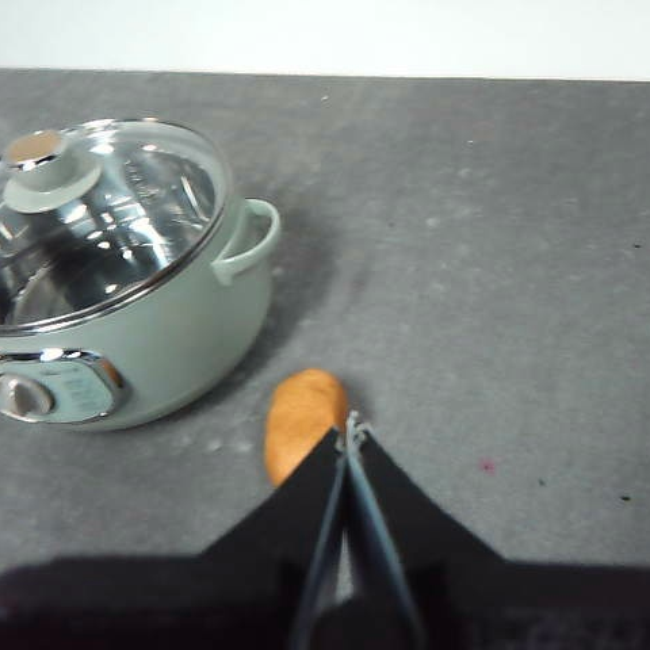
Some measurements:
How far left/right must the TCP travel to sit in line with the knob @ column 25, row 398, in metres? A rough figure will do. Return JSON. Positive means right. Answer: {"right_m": -0.22}
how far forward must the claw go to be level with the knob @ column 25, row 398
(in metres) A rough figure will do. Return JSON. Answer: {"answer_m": 0.24}
